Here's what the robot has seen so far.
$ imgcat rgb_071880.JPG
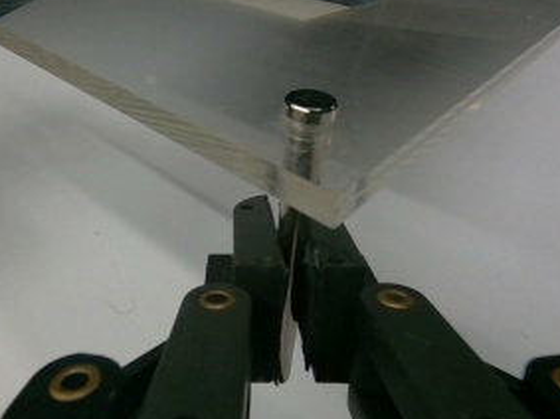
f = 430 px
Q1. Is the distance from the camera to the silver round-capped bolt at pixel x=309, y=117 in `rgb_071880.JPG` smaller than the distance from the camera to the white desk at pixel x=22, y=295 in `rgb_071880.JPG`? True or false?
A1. true

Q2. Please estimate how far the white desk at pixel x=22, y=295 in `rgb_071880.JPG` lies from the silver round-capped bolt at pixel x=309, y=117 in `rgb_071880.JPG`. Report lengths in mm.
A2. 182

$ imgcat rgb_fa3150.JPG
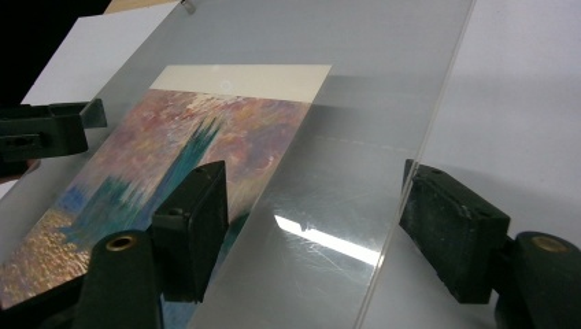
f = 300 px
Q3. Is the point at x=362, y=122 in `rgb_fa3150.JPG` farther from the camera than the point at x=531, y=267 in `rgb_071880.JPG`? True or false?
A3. false

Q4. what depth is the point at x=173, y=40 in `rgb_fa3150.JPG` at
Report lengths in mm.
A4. 264

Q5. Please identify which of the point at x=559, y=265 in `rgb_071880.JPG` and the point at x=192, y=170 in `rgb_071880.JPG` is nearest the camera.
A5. point at x=559, y=265 in `rgb_071880.JPG`

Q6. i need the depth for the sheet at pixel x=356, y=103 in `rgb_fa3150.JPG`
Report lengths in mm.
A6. 142

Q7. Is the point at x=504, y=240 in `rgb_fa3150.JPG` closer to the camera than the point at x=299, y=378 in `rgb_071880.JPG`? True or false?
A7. true

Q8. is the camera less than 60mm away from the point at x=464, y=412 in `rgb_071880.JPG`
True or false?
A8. true

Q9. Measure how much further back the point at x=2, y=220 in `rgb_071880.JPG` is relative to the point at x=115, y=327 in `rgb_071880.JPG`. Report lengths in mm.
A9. 57

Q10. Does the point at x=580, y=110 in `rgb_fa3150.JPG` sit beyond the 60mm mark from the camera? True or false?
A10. true

